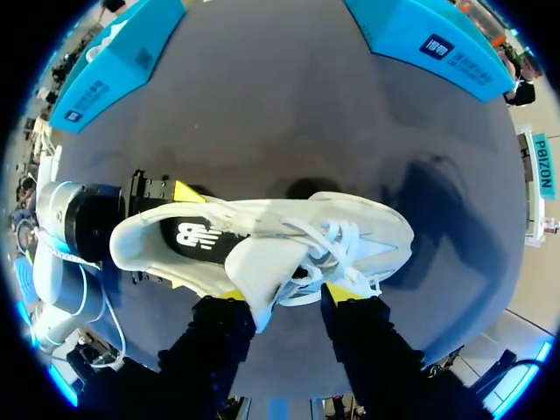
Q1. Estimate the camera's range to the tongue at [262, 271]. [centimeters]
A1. Close to 11.1 cm.

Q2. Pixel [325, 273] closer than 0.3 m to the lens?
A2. Yes

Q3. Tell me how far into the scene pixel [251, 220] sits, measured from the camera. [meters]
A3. It's roughly 0.124 m from the lens.

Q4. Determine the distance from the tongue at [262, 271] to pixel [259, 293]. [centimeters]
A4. About 1.4 cm, straight-line.

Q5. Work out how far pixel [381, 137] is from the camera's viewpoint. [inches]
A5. About 8.1 in from the camera.

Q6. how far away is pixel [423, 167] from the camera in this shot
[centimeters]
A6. Roughly 20.8 cm from the viewpoint.

